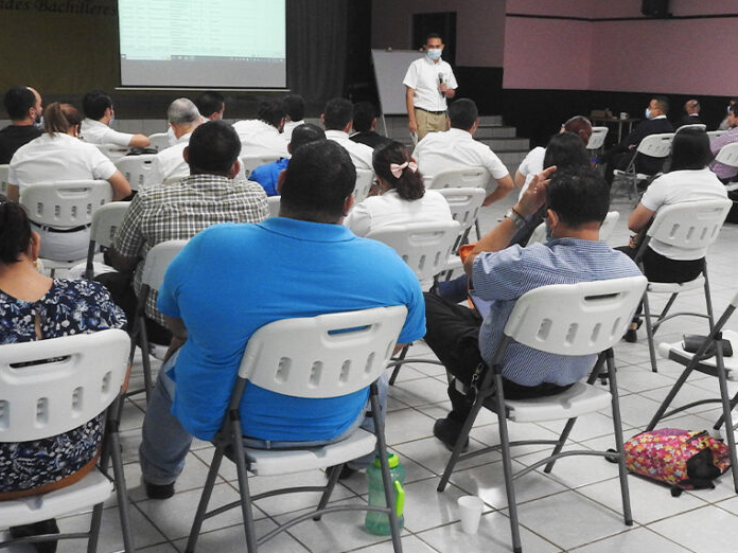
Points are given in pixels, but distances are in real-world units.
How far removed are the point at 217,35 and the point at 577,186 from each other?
8.60 metres

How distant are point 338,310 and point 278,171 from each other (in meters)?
2.55

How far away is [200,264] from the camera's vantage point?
220 cm

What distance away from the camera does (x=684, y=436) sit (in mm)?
3070

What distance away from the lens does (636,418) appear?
3593 mm

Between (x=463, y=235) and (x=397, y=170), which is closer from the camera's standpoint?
(x=397, y=170)

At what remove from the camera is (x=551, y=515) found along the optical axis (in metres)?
2.82

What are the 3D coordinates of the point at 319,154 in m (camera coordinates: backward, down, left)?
(-2.26, -0.31, 0.12)

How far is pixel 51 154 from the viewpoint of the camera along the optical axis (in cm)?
468

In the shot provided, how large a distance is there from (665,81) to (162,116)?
7431 mm

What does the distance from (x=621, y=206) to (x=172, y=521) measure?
7.53 metres

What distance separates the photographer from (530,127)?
46.2ft

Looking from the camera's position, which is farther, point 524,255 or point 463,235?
point 463,235

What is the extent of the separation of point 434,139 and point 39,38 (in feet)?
31.1

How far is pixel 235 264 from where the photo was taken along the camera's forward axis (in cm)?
218

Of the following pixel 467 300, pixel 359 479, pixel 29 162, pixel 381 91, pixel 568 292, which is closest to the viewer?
pixel 568 292

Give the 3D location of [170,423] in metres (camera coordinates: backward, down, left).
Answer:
(-2.73, 0.44, 0.58)

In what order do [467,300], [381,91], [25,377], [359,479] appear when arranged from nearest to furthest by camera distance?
[25,377] → [359,479] → [467,300] → [381,91]

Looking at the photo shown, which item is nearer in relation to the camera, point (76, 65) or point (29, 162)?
point (29, 162)

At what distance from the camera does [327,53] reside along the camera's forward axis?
15.9m

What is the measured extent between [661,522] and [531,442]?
49cm

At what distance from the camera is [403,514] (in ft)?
9.18

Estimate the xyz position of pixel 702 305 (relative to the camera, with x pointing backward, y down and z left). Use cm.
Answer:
(-539, 18, -207)
